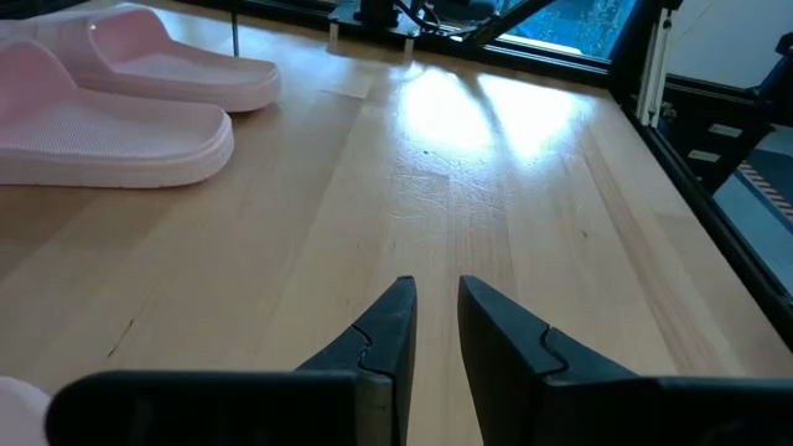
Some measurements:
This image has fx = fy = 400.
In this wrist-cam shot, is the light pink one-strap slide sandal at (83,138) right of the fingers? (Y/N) N
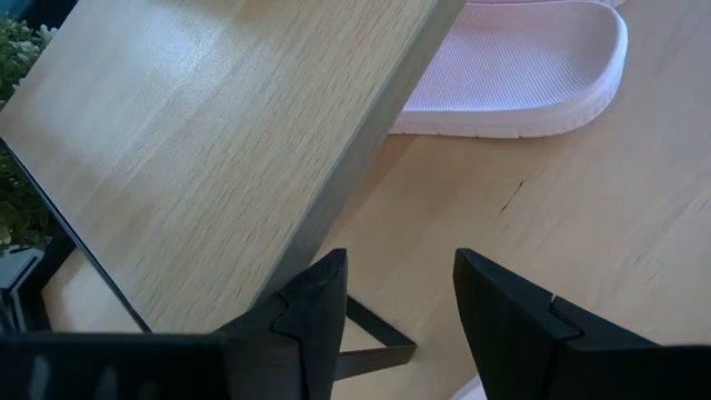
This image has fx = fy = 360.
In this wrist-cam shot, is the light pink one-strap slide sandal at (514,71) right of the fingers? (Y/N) Y
